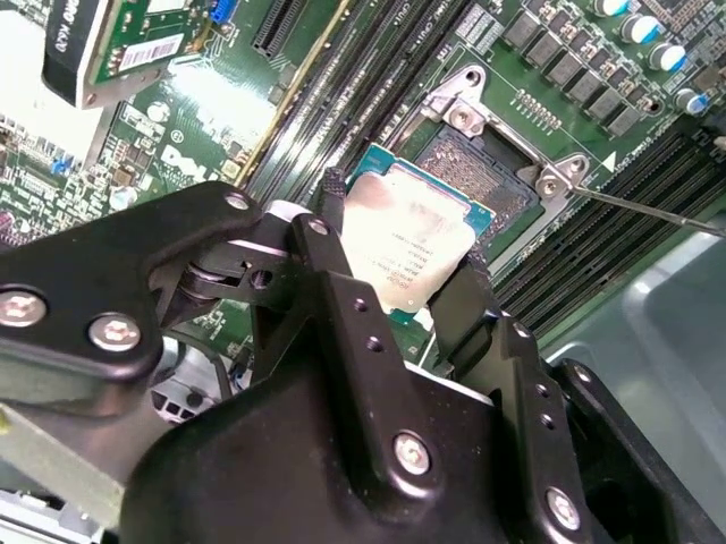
What's the distance to the spot at pixel (585,226) from the camera position (centimeters)?
Answer: 19.2cm.
How far does the cpu located at (411,248) lie from the point of view of this shot (centimeters)?
Answer: 14.4cm.
Is the socket located at (494,183) less than 30cm out from the lens? Answer yes or no.
Answer: Yes.
How far does the spot at pixel (594,322) lie from the point of view of this shot (centimeters)?
Answer: 21.4cm.
How far from the camera would you say the spot at pixel (196,103) is (centimeters)?
Answer: 17.8cm.
Quick one: the spot at pixel (573,222) or the spot at pixel (368,200), which is farther out from the camera?
Answer: The spot at pixel (573,222).
